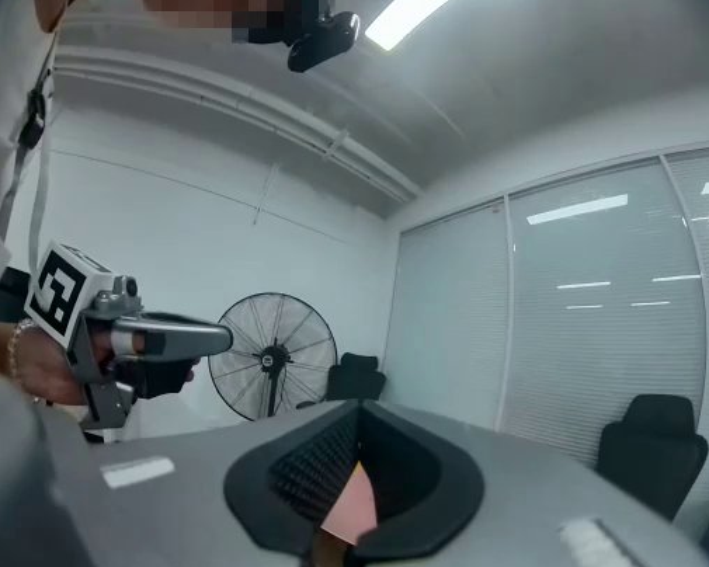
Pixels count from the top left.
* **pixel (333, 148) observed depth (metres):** 1.6
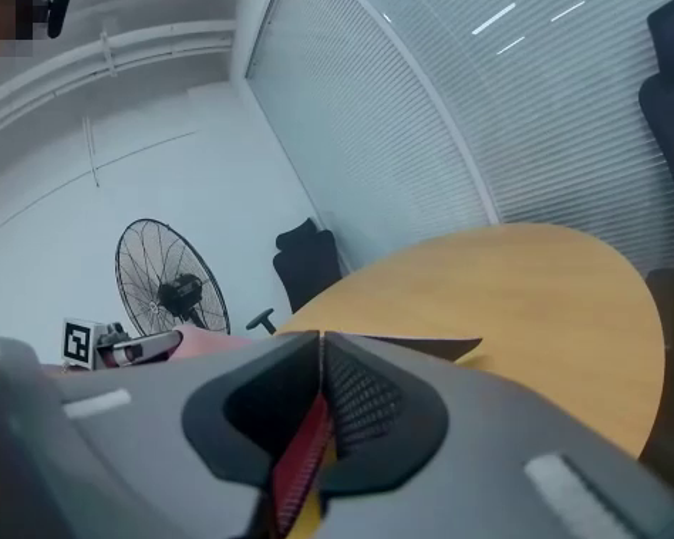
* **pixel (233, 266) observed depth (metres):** 1.5
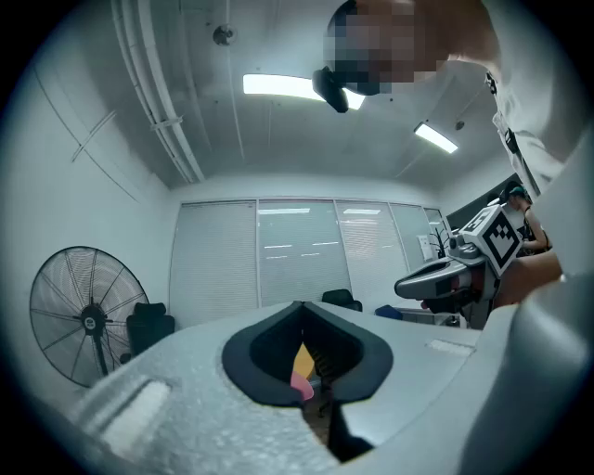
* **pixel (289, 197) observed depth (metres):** 1.9
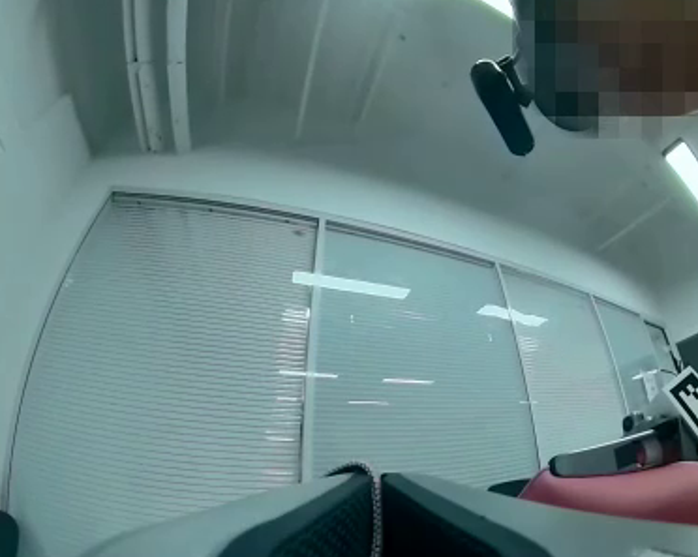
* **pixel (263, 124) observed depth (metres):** 1.8
